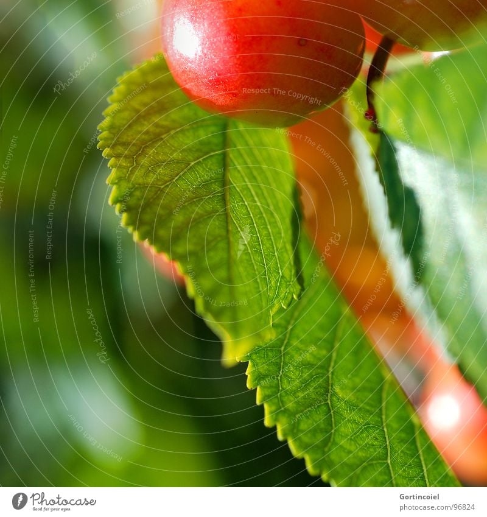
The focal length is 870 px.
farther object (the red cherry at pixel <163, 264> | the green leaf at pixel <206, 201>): The red cherry
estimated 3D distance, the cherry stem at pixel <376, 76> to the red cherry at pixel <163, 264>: 5cm
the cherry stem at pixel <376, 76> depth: 9cm
